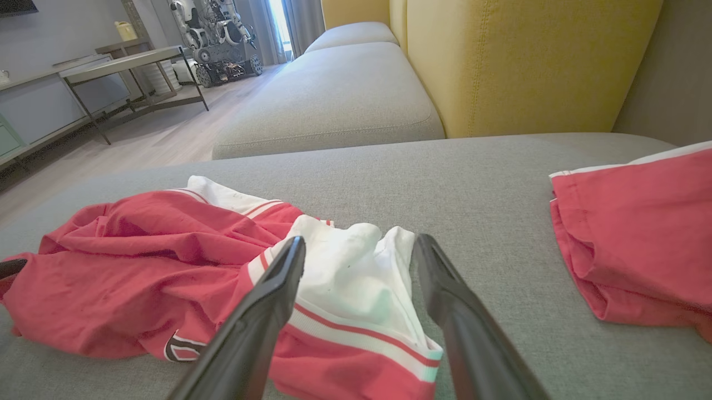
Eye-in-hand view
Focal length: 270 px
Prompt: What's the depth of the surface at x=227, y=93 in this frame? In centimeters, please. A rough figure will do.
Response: 256

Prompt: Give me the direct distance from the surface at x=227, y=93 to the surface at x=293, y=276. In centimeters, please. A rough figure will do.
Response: 301

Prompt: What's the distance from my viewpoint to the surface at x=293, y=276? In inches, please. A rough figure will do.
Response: 3

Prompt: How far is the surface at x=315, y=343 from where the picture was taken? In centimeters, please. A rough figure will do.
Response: 16

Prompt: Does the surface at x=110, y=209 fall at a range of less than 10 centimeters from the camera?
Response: no

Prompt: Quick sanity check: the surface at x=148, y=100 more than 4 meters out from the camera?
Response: no

